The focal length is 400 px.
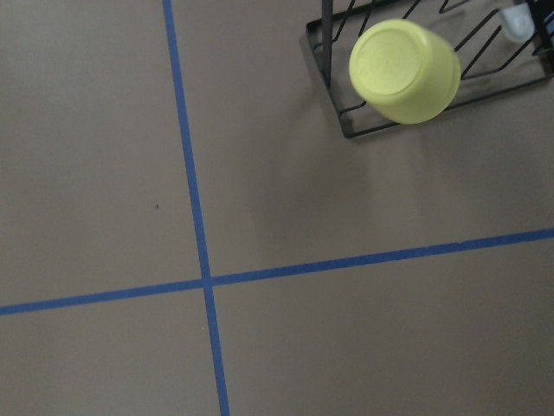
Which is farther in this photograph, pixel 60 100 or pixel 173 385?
pixel 60 100

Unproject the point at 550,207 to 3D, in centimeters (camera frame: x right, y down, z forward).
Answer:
(28.0, -0.2, 41.0)

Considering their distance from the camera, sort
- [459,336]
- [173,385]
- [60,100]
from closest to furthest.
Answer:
[459,336] < [173,385] < [60,100]

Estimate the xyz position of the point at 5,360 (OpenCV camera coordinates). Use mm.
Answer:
(-315, 175, 462)

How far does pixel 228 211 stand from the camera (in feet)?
1.455

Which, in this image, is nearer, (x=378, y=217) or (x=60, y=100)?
(x=378, y=217)

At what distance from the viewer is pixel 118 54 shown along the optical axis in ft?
1.529

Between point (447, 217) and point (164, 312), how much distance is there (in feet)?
1.056

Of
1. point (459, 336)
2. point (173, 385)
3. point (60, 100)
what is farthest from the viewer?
point (60, 100)

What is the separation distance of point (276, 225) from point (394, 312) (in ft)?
0.504

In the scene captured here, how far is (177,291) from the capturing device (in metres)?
0.446

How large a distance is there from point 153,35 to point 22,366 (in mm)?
410

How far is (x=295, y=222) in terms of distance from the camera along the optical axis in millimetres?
436

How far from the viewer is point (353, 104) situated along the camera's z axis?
43.1 cm

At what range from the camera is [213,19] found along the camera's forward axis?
0.454 meters

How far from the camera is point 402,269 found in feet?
1.386

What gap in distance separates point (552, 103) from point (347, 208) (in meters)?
0.236

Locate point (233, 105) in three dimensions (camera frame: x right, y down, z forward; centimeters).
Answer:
(-4.9, -11.6, 44.7)

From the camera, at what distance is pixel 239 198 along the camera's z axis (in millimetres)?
443

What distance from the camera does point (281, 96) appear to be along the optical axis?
0.441 meters

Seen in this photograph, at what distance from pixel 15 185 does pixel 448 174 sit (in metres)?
0.491

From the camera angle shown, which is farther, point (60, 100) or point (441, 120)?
point (60, 100)

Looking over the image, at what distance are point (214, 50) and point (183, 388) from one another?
1.236ft
